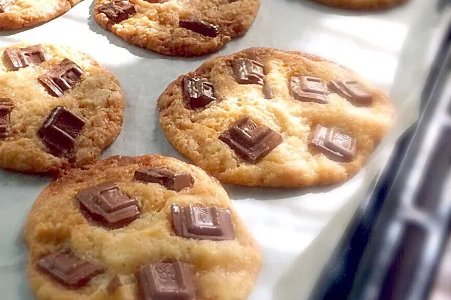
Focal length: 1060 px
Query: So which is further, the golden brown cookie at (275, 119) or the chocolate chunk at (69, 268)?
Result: The golden brown cookie
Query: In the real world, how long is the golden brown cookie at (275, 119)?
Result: Approximately 8.8 cm
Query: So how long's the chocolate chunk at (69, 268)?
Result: Approximately 2.1 cm
